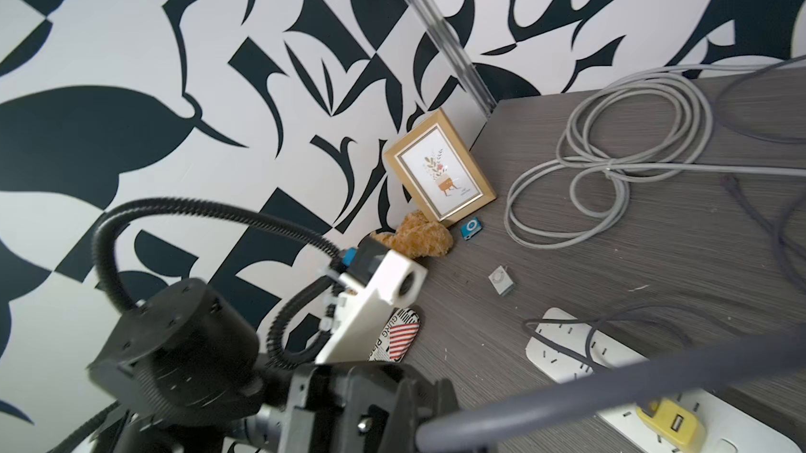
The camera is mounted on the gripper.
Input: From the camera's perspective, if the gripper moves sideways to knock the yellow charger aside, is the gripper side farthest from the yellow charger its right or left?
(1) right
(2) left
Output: 2
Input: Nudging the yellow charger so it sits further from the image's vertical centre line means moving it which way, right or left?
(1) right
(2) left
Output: 1
